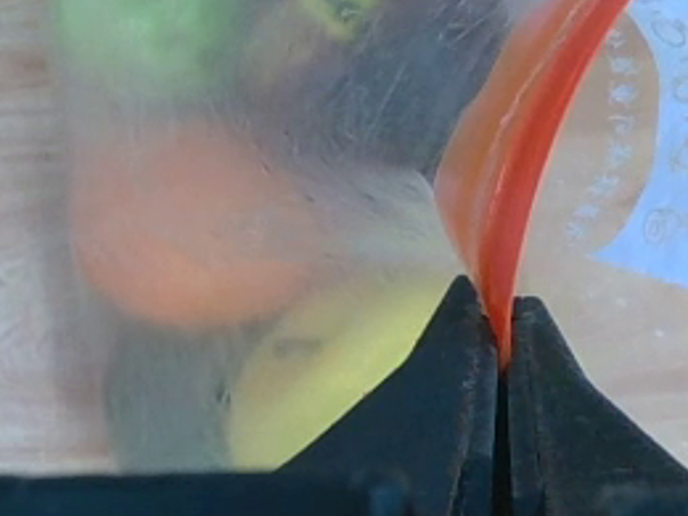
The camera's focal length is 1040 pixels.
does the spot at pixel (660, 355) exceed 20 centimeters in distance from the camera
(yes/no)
Yes.
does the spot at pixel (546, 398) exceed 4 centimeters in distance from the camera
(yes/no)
Yes.
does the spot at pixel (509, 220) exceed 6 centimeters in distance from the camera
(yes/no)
Yes.
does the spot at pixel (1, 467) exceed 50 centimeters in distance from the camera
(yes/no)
No.
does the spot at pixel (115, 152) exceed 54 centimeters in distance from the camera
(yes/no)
No.
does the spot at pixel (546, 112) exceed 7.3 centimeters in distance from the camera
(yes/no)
Yes.
